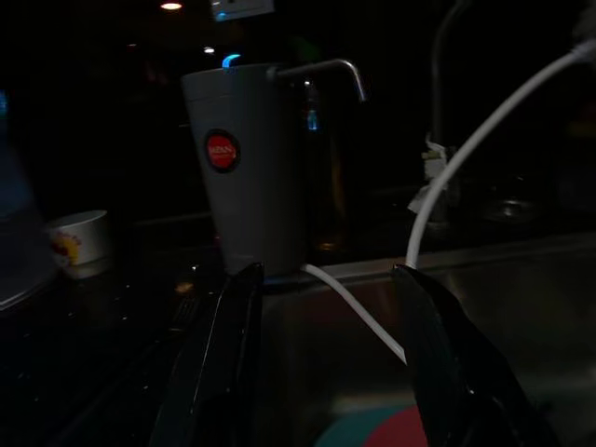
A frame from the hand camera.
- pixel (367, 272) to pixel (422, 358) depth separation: 40.5 cm
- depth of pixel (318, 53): 47.2 cm
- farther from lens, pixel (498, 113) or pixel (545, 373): pixel (545, 373)
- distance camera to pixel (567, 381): 49.5 cm
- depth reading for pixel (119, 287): 49.3 cm
